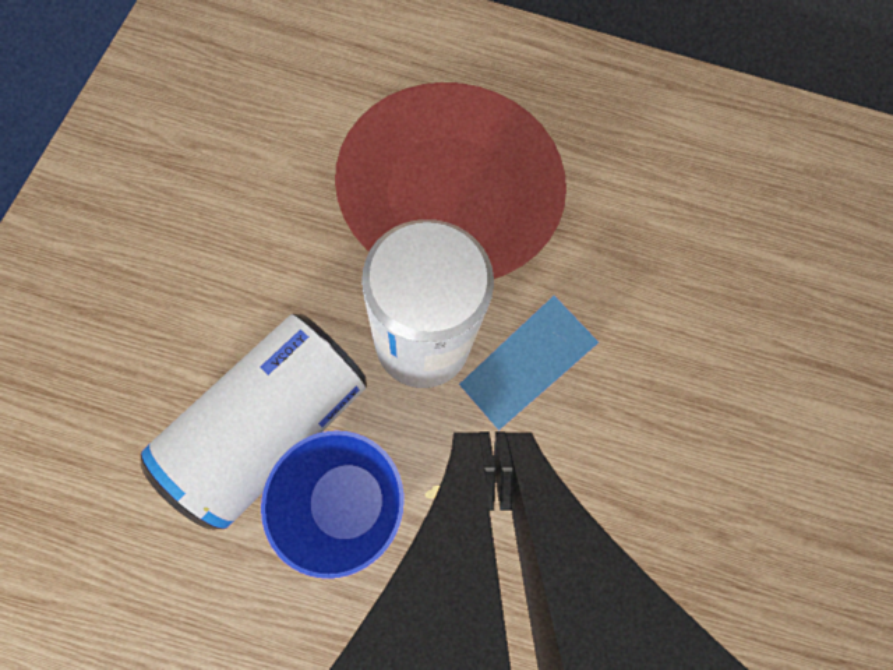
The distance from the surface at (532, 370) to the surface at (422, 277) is 12.8 cm.
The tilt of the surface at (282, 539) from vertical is 6°.
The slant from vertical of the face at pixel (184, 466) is 89°.
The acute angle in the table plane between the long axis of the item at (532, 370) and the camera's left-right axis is 41°.
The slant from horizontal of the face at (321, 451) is 79°.
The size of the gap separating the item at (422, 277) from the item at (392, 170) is 0.5 cm.
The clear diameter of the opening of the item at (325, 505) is 7.0 cm.
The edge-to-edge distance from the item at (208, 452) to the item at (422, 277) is 1.5 cm.
